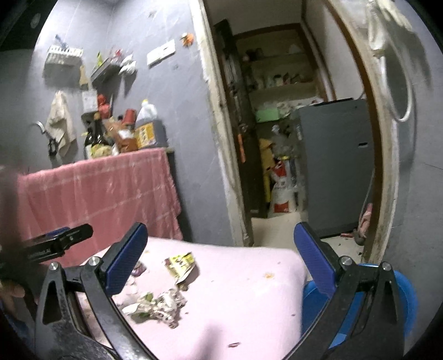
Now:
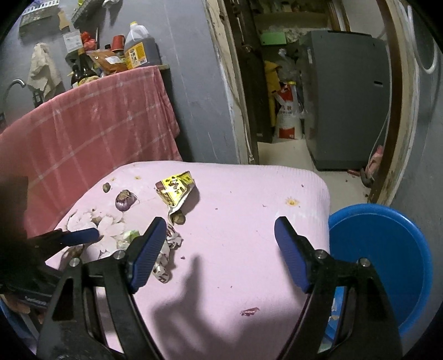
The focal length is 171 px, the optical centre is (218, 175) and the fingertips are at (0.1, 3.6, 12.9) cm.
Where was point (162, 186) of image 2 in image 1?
[170, 262]
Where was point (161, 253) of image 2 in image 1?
[171, 308]
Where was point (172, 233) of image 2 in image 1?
[179, 296]
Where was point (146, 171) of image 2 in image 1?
[153, 246]
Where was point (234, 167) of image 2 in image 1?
[227, 249]
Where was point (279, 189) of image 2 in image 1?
[260, 266]
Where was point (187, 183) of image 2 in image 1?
[191, 261]
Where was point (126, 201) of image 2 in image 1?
[138, 269]
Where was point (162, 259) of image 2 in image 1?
[172, 312]
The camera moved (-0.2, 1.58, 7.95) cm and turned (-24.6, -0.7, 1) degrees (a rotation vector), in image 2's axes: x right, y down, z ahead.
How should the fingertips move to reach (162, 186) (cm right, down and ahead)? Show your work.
Same point in image 1: (170, 262)
Lens distortion: too large to triangulate
Depth ≈ 23.6 cm
Right of the camera ≈ -8.0 cm
Down from the camera ≈ 1.5 cm
Offset = (right, down, depth) - fingertips = (-8.0, 1.5, 23.6) - (0.1, 3.6, 12.9) = (-8.1, -2.1, 10.7) cm
If I closed now, would that point be between the fingertips? no
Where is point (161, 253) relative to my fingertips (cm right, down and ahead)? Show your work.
Same point in image 1: (171, 308)
Lens distortion: too large to triangulate
Depth ≈ 13.9 cm
Right of the camera ≈ -5.2 cm
Down from the camera ≈ 7.2 cm
Offset = (right, down, depth) - fingertips = (-5.2, 7.2, 13.9) - (0.1, 3.6, 12.9) = (-5.3, 3.6, 1.0) cm
If I closed now, would that point be between the fingertips? no
